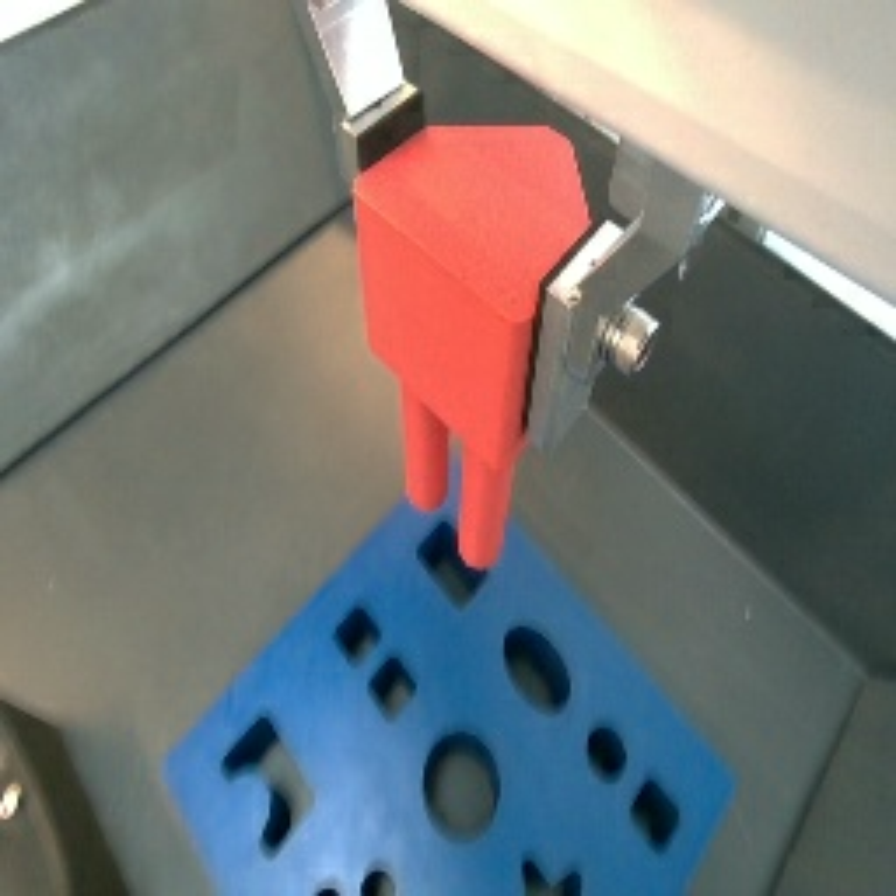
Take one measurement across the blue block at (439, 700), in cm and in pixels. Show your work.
Physical span ≈ 26.1 cm
Opposite edges: (218, 700), (666, 700)
Span in pixels = 666 - 218 = 448 px
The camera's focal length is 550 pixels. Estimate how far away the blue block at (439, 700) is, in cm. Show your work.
Distance = focal length × physical span / span in pixels = 550 × 26.1 / 448 = 32.0 cm
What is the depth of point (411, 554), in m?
0.356
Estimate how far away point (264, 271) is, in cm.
53.1
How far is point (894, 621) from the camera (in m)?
0.342
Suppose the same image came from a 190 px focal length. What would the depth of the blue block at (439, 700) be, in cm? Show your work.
Distance = focal length × physical span / span in pixels = 190 × 26.1 / 448 = 11.1 cm
